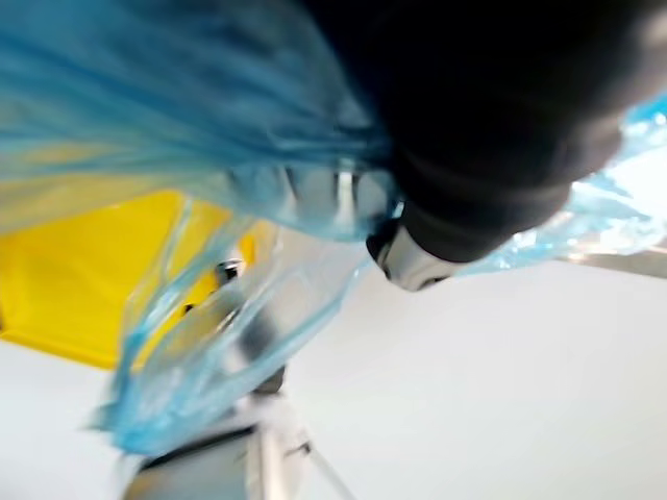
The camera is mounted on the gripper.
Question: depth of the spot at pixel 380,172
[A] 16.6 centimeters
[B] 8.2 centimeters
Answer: [B] 8.2 centimeters

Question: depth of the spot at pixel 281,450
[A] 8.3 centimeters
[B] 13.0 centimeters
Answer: [B] 13.0 centimeters

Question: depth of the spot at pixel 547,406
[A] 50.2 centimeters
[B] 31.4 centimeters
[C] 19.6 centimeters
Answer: [A] 50.2 centimeters

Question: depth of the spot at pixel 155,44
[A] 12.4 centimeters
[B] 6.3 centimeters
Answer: [B] 6.3 centimeters

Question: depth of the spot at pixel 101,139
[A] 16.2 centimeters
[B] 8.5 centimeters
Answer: [B] 8.5 centimeters

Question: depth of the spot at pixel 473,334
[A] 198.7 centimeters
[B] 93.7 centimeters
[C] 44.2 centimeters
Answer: [C] 44.2 centimeters

